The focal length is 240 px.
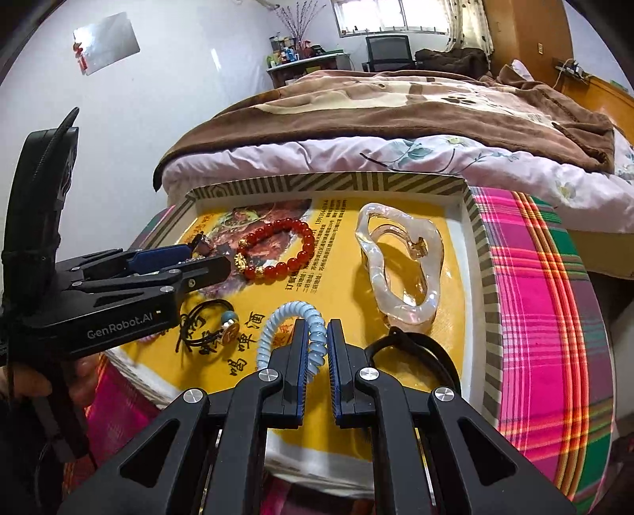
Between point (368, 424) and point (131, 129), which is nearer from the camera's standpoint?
point (368, 424)

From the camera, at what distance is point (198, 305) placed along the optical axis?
0.18 m

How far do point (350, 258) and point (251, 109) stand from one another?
775 millimetres

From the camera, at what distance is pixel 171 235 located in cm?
26.9

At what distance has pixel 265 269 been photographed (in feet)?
0.62

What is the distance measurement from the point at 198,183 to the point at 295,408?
0.72 metres

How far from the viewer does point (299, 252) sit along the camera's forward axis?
0.639ft

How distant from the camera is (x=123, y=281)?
0.326 feet

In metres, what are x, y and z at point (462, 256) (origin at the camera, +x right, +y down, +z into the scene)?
(0.115, -0.007, 0.165)

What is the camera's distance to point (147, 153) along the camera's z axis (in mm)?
1069

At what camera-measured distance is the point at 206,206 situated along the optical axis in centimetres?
30.7

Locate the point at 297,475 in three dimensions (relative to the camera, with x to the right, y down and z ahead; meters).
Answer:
(-0.009, 0.102, 0.085)

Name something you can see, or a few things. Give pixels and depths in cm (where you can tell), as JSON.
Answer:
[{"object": "pale blue spiral hair tie", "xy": [317, 338]}, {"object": "box", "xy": [476, 222], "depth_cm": 15.0}]

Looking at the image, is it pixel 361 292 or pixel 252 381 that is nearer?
pixel 252 381

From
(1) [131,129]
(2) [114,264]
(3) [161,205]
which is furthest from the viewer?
(3) [161,205]

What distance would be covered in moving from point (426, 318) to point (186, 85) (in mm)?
1881

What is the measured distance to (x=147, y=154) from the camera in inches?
42.24

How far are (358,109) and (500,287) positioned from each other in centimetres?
69.1
